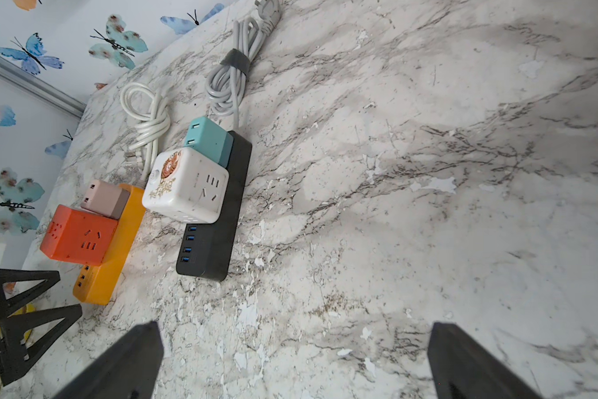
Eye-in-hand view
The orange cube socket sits 39.7cm from the gripper's fingertips.
